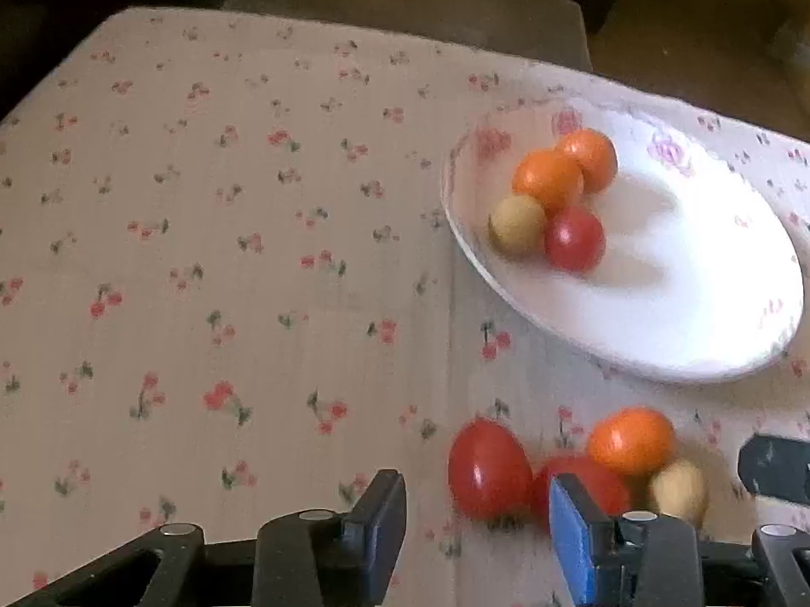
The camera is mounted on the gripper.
[request] Suppose the white plate at (694,293) gets the label 'larger item' and the orange at (548,174) gets 'smaller item'. Is that labeling mistaken?
[reply] No.
[request] From one position equally far from both, which of the white plate at (694,293) or the orange at (548,174) would still fit entirely in the frame at a tighter zoom?
[reply] The orange.
